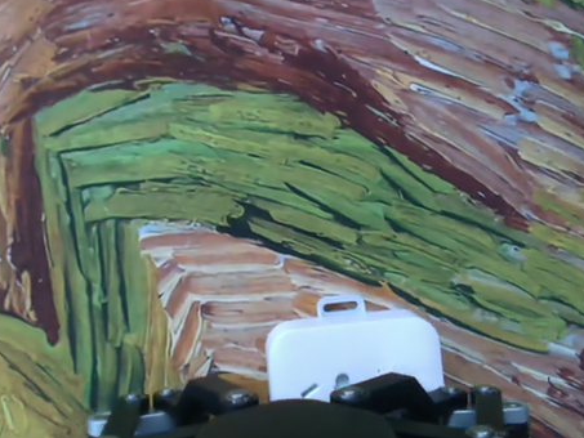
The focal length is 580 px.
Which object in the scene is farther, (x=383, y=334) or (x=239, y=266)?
(x=239, y=266)

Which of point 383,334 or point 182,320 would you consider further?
point 182,320

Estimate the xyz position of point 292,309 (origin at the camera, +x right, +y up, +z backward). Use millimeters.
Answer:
(0, -41, -264)

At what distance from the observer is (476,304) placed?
0.271m

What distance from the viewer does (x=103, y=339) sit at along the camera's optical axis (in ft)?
0.844

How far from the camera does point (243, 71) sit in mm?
264

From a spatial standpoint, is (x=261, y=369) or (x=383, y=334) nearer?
(x=383, y=334)

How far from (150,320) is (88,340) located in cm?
2.7

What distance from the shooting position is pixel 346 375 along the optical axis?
9.45 inches

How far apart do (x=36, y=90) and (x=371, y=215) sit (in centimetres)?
15.8

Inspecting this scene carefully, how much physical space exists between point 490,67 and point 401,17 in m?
0.048

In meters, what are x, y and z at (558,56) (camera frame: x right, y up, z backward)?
(0.127, 0.078, -0.276)

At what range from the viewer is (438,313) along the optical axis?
10.60 inches

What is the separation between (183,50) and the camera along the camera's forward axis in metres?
0.261

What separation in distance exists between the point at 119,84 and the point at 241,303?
111 mm

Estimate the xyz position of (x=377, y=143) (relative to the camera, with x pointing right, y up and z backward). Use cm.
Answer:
(4.0, 3.5, -26.9)

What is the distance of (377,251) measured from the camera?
0.878 ft

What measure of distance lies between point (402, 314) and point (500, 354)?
0.062 meters

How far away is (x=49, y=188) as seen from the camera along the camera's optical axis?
25.6 centimetres

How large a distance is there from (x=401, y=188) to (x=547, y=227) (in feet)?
0.238

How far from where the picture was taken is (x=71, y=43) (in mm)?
258
